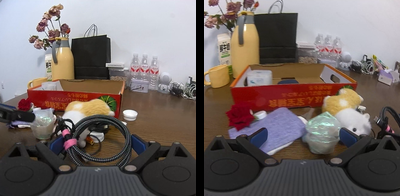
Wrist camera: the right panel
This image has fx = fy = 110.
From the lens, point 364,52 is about 29.6 in away.
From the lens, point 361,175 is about 1.6 in away.
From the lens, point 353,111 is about 7.9 in away.
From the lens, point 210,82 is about 14.5 in away.
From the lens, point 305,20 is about 23.2 in away.
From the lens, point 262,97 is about 9.4 in away.
